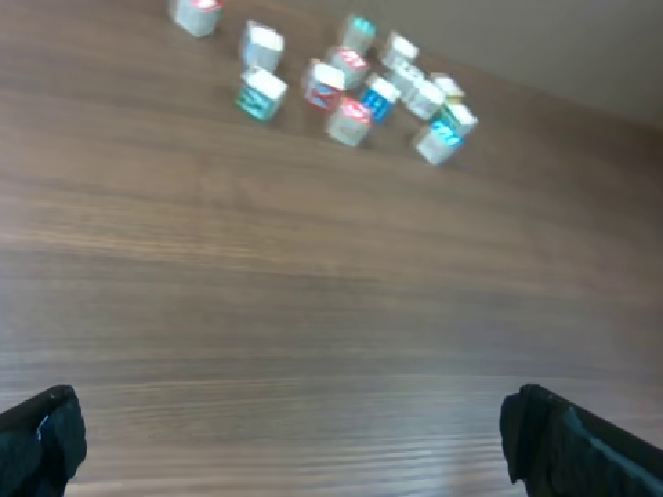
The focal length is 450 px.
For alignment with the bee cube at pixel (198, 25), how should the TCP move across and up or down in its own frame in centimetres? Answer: 10 cm to the left, 8 cm up.
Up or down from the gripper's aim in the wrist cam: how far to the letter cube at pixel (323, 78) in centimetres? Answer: 3 cm up.
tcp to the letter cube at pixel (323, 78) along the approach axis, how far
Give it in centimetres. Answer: 41 cm.
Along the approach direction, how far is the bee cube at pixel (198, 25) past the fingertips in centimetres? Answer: 43 cm.
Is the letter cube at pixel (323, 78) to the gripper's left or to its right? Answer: Right.
